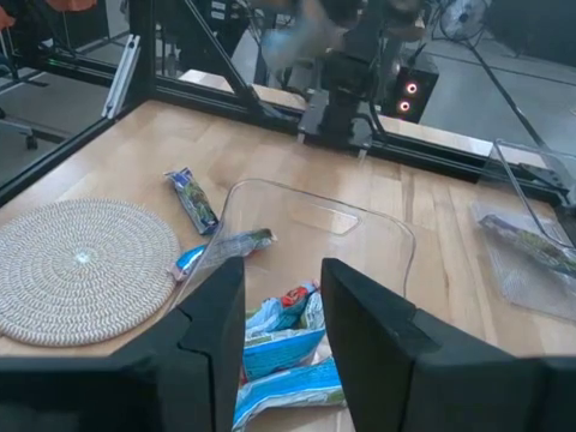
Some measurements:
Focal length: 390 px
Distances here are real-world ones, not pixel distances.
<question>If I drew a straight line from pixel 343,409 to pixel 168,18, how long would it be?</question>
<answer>I get 0.644 metres.</answer>
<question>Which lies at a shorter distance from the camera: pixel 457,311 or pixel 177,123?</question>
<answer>pixel 457,311</answer>
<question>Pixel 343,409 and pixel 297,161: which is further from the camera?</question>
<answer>Pixel 297,161 is further.</answer>
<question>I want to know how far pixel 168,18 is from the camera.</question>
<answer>0.647 metres.</answer>
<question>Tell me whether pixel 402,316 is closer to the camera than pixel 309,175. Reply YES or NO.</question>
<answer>YES.</answer>
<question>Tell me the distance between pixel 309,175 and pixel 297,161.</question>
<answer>Best guess: 0.041 metres.</answer>
